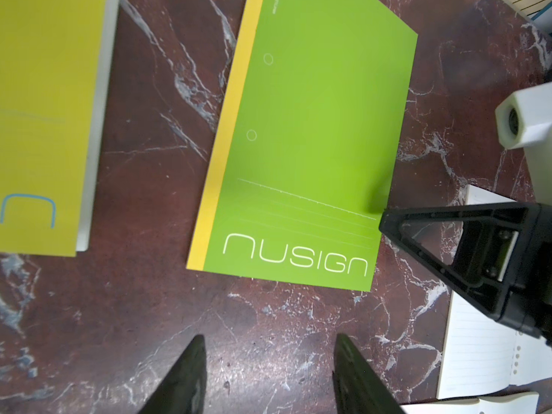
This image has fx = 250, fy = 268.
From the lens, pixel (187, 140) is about 147 millimeters away.
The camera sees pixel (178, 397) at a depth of 67 millimeters.
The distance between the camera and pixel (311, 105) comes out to 181 millimeters.
